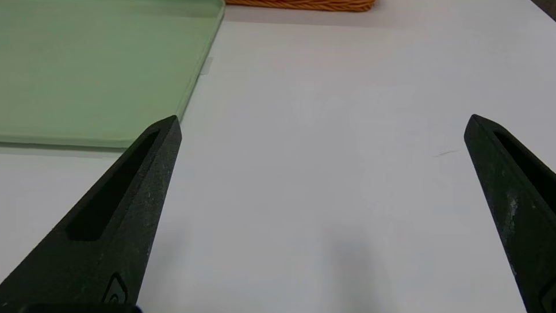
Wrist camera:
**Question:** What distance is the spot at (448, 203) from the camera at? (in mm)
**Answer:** 230 millimetres

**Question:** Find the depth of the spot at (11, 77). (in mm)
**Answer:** 324 millimetres

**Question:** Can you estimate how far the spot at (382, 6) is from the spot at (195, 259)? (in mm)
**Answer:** 392 millimetres

